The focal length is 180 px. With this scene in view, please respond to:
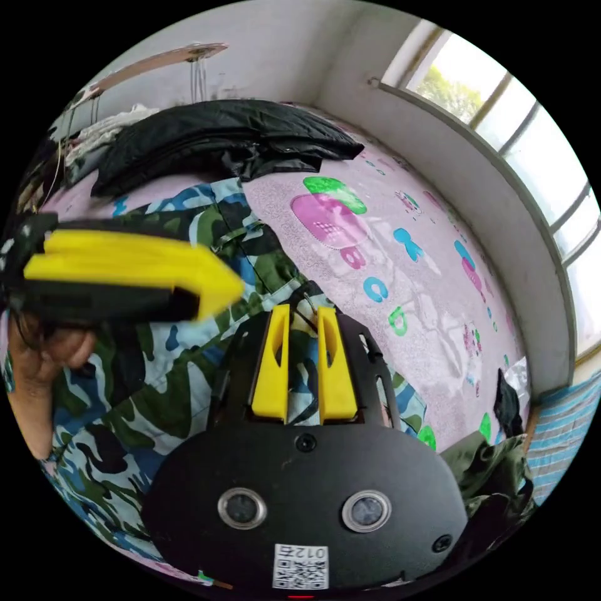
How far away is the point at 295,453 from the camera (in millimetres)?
41

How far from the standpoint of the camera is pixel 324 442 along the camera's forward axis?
0.143ft

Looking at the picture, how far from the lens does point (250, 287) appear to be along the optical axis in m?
0.207

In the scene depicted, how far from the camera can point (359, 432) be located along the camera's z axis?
46 mm

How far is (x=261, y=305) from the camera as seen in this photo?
0.205 meters

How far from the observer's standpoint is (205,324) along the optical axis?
176 millimetres
